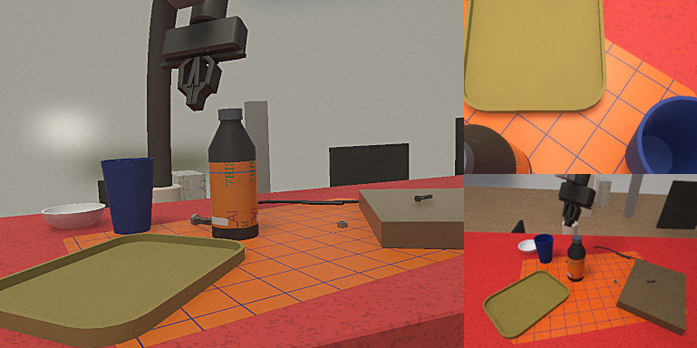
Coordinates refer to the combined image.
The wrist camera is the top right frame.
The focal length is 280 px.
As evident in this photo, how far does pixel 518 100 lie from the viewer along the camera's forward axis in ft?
1.004

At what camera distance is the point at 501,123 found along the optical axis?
30.0 cm

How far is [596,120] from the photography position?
306 mm

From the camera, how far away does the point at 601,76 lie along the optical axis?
0.320 m

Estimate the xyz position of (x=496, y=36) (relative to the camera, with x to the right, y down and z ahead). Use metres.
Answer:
(-0.101, -0.061, 0.331)

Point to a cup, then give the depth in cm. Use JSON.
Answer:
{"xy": [686, 148], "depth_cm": 26.8}

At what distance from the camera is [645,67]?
330 millimetres

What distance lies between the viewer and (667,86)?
1.060 ft

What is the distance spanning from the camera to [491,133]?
182 millimetres

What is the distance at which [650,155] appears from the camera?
11.53 inches

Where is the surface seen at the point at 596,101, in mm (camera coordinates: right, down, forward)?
(16, 15, 301)

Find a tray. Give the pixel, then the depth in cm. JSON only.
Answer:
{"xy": [534, 33], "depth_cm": 33.4}
